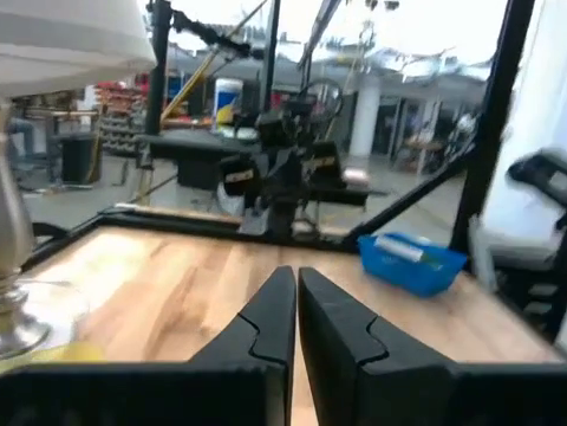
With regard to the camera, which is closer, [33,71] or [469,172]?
[33,71]

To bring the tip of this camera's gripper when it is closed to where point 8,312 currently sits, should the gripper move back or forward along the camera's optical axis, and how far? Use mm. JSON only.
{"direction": "forward", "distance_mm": 190}

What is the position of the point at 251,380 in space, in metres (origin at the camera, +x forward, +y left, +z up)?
(0.034, 0.003, -0.015)

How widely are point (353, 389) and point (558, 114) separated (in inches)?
152.42

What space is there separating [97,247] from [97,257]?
0.030 m

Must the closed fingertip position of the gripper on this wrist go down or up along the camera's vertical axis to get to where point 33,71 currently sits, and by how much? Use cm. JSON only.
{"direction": "up", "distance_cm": 13.6}

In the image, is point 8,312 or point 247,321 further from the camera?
point 8,312

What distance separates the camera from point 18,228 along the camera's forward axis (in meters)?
0.304

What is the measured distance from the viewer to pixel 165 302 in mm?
405

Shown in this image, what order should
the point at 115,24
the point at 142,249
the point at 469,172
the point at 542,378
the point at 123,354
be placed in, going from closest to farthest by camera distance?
the point at 542,378
the point at 115,24
the point at 123,354
the point at 142,249
the point at 469,172

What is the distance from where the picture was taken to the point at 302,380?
32.4 cm

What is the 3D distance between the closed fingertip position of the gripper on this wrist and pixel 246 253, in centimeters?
43.9

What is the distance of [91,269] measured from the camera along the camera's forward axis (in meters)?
0.449

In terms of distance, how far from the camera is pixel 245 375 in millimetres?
34

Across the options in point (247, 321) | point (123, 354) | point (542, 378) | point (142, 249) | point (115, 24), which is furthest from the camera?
point (142, 249)

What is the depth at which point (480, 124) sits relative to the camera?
705 millimetres

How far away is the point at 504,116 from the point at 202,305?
2.029 feet

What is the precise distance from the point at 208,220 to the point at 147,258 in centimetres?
17.1

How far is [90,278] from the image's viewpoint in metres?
0.429

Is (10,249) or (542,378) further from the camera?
(10,249)

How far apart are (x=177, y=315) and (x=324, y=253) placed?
264mm

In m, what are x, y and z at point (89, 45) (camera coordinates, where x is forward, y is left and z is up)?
(0.263, 0.138, 0.119)

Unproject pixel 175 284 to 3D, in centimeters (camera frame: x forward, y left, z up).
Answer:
(44.2, 12.7, -8.4)

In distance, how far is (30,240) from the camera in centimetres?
32.0

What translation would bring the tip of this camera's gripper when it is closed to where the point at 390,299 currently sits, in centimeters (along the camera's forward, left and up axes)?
(37.2, -12.8, -8.8)

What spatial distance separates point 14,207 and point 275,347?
1.051 feet

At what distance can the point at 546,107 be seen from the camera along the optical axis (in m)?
3.179
